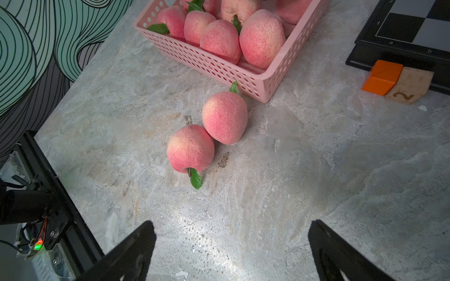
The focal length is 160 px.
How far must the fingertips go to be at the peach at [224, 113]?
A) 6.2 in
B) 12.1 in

A) 6.2 in

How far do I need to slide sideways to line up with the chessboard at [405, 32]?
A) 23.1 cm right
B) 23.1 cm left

A) 23.1 cm right

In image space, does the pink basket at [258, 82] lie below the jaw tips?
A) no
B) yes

A) no

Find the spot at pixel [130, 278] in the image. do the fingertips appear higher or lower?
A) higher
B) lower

A) higher

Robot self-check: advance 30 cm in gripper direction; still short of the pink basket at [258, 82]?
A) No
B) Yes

A) No

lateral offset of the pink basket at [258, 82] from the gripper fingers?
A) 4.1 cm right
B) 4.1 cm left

A) 4.1 cm right

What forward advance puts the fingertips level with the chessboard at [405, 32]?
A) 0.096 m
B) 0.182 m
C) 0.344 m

B) 0.182 m

